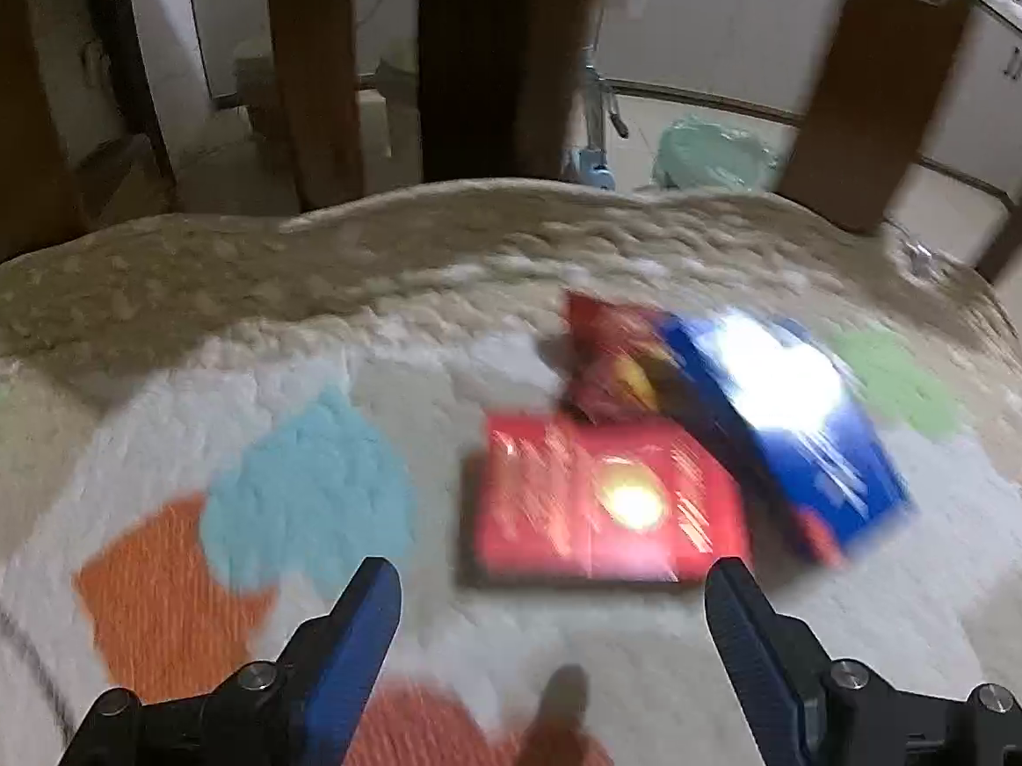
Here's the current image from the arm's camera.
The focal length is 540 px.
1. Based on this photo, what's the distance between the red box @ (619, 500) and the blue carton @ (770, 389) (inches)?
~2.6 inches
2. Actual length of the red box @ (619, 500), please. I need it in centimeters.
8.8 centimeters, roughly.
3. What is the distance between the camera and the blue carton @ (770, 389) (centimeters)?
18.1 centimeters or so.
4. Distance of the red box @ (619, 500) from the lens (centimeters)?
About 17.5 centimeters.
